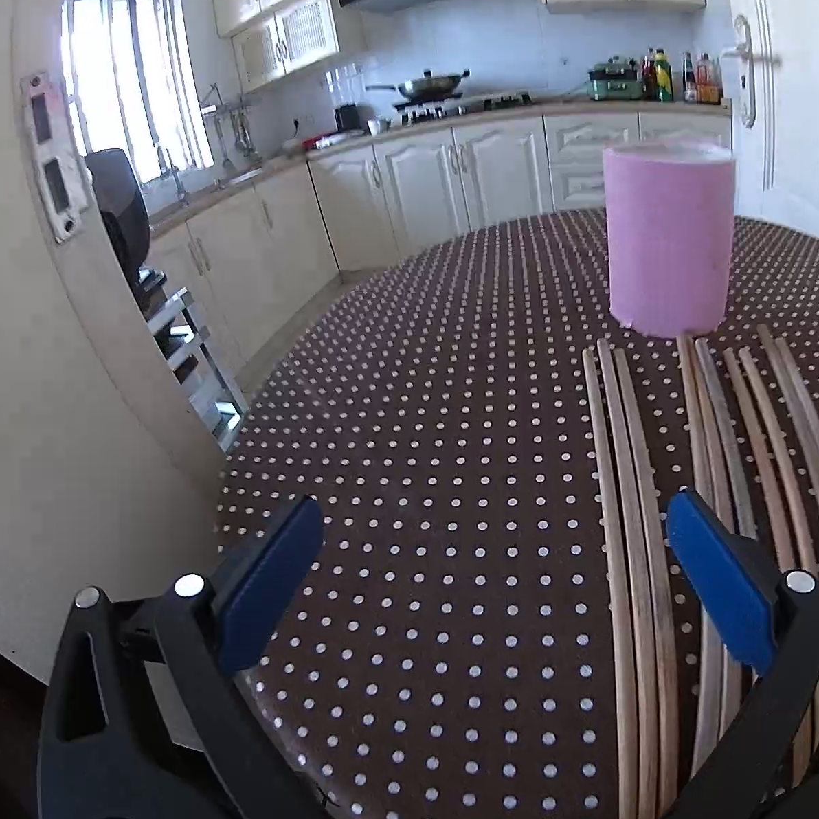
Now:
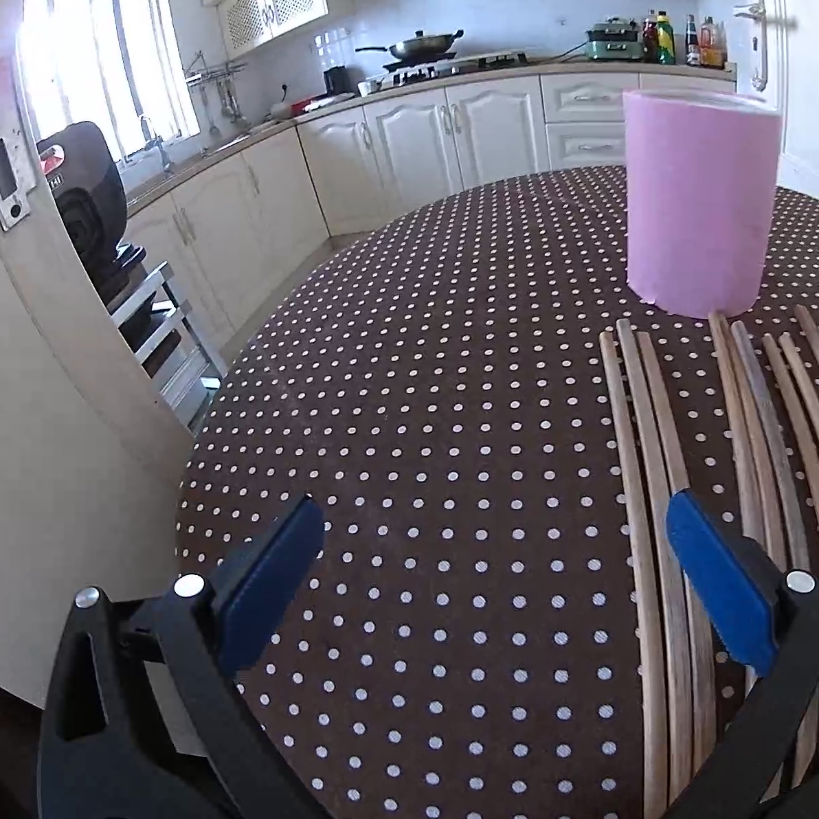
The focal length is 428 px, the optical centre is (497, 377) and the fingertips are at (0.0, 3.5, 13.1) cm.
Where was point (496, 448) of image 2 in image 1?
[493, 456]
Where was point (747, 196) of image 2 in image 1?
[708, 234]
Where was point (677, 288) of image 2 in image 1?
[650, 313]
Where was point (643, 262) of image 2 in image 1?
[621, 293]
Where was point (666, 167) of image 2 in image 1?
[639, 213]
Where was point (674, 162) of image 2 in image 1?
[645, 208]
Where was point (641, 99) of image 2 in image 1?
[615, 155]
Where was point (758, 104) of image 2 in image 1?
[722, 152]
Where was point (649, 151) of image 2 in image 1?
[624, 200]
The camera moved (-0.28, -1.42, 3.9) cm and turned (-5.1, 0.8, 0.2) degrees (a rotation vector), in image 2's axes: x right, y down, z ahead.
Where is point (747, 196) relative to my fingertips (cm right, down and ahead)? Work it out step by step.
Same point in image 1: (708, 234)
Lens distortion: too large to triangulate
Depth ≈ 15.1 cm
Right of the camera ≈ 10.9 cm
Down from the camera ≈ -7.9 cm
From the fingertips = (right, down, depth) − fingertips = (10.9, -7.9, 15.1) − (0.0, 3.5, 13.1) = (10.9, -11.4, 2.0) cm
Between the fingers? no
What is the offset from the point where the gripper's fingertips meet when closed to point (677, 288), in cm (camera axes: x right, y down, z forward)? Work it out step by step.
Same point in image 1: (650, 313)
Lens distortion: too large to triangulate
Depth ≈ 19.2 cm
Right of the camera ≈ 8.8 cm
Down from the camera ≈ -4.3 cm
From the fingertips = (right, down, depth) − fingertips = (8.8, -4.3, 19.2) − (0.0, 3.5, 13.1) = (8.8, -7.8, 6.1) cm
Between the fingers? no
